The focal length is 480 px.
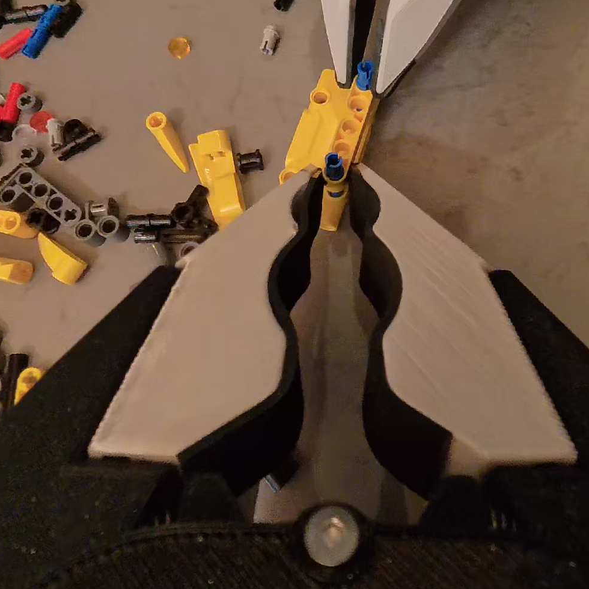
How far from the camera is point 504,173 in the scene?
0.15m

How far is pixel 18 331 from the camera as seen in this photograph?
6.78 inches

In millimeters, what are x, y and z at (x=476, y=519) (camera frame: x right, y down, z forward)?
(22, 25, 59)

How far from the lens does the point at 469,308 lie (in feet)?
0.28

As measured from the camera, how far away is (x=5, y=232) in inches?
6.69

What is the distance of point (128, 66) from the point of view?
0.607ft

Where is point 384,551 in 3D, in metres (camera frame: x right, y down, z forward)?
(0.010, 0.026, 0.054)

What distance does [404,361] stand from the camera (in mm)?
78

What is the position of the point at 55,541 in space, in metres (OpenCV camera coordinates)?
(-0.026, 0.027, 0.062)

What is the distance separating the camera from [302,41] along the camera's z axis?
176mm

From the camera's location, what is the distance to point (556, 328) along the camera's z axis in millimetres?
81

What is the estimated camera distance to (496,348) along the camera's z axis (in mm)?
79
